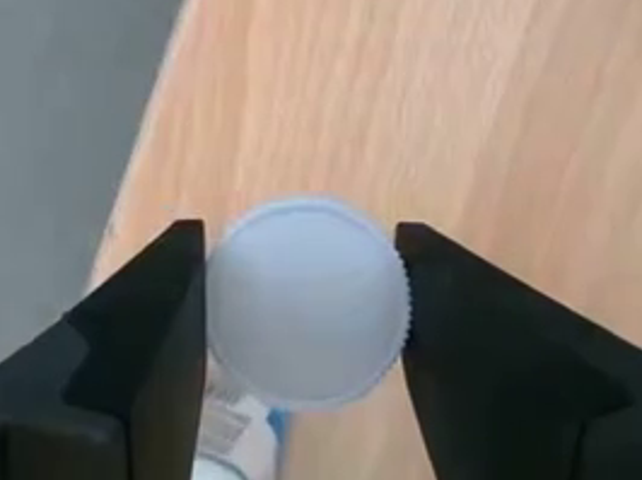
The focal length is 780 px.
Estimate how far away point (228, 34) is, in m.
0.209
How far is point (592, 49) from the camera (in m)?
0.190
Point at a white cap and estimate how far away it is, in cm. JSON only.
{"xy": [305, 268], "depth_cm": 8.9}
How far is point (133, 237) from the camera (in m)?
0.209
